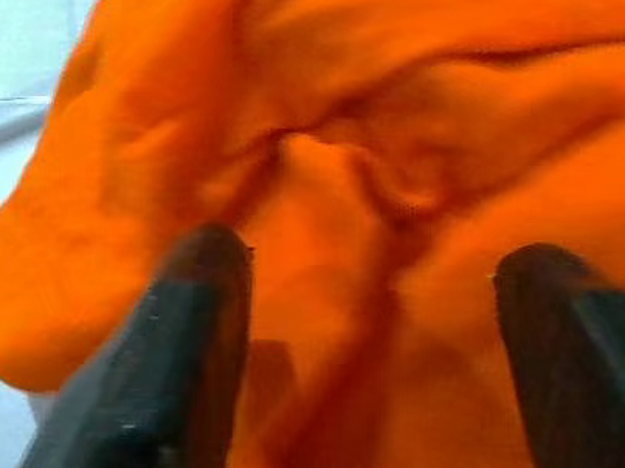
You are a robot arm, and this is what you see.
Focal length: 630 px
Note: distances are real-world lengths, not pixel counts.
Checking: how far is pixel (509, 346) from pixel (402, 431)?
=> 25 millimeters or so.
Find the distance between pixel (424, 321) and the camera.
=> Approximately 114 millimeters.
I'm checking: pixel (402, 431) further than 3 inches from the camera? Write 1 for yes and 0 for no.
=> 1
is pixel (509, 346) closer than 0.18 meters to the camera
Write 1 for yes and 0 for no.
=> 1
